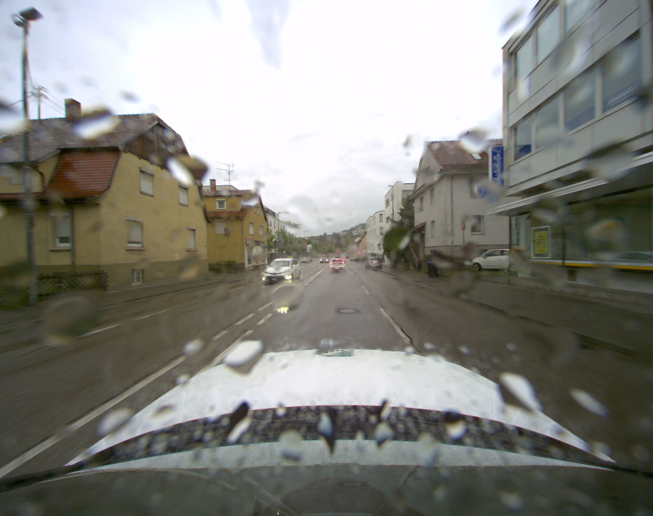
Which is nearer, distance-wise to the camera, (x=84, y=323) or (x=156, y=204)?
(x=84, y=323)

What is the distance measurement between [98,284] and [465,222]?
22.6 metres

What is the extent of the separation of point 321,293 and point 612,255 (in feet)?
30.8

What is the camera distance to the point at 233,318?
6.28 metres

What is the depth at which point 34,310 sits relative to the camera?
808 cm

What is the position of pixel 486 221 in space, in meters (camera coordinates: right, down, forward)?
(11.86, -2.65, 18.65)

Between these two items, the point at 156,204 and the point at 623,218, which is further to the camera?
the point at 156,204

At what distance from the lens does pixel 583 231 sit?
28.5 feet

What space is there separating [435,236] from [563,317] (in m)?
16.2

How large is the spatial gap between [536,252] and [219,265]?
26.0 meters

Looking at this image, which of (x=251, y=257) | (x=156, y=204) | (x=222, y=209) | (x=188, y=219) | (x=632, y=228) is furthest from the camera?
(x=251, y=257)

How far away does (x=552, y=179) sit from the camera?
906 cm

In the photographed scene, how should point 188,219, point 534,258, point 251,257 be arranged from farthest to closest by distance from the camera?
point 251,257
point 188,219
point 534,258

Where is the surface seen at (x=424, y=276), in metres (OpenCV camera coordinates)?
(6.48, 1.39, 16.89)

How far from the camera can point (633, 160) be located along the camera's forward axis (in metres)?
5.38

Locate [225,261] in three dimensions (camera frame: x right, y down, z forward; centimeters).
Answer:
(-1243, 56, 2890)

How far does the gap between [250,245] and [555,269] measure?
1103 inches

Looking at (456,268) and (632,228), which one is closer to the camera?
(632,228)

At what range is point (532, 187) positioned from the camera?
10.2 meters

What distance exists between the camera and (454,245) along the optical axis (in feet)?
61.5

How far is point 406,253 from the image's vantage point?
2499 centimetres

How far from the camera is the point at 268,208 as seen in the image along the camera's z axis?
72722 mm

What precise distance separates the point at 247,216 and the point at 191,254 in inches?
481
